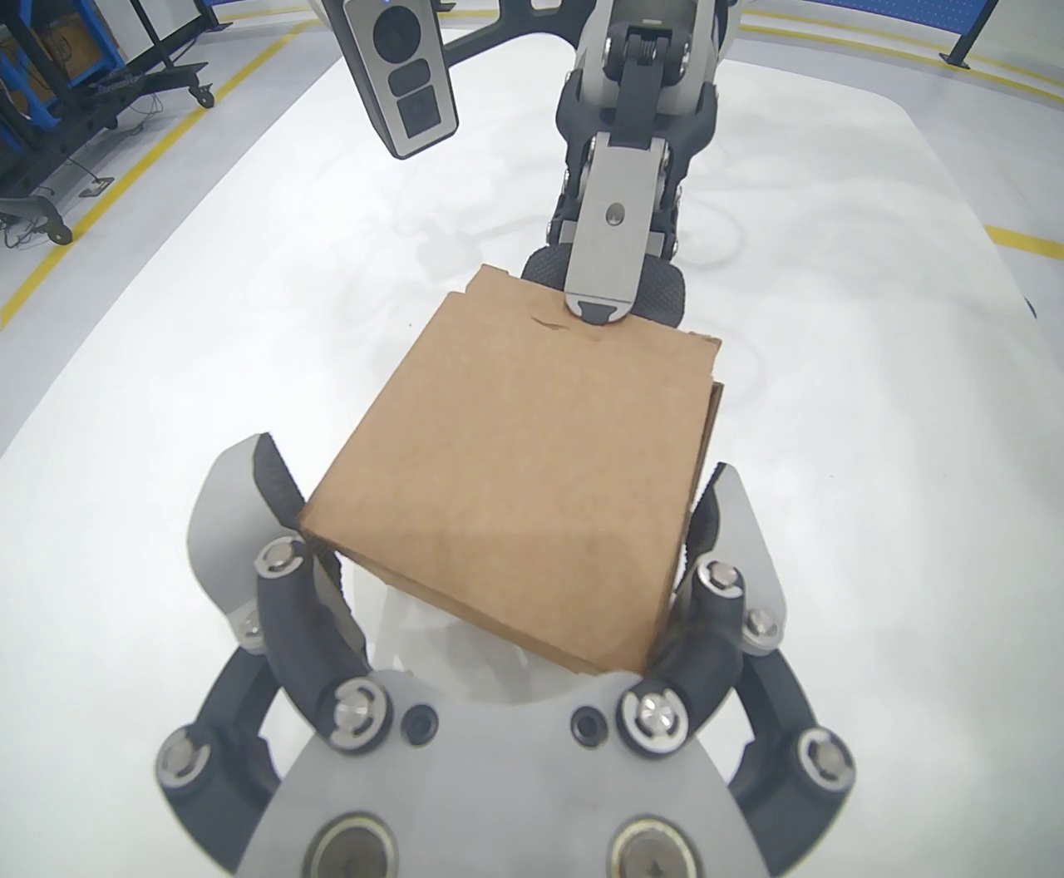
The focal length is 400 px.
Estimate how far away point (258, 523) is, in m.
0.086
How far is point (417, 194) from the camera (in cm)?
27.6
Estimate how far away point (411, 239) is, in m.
0.254
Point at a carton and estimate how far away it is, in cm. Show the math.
Pixel: (515, 466)
Edge pixels: (365, 415), (686, 517)
Size in the image = sqrt((686 - 365)^2 + (517 - 415)^2) = 337 px
Real size: about 9.0 cm
Distance from the camera = focal length * real size / size in the image = 400 * 9.0 / 337 = 10.7 cm
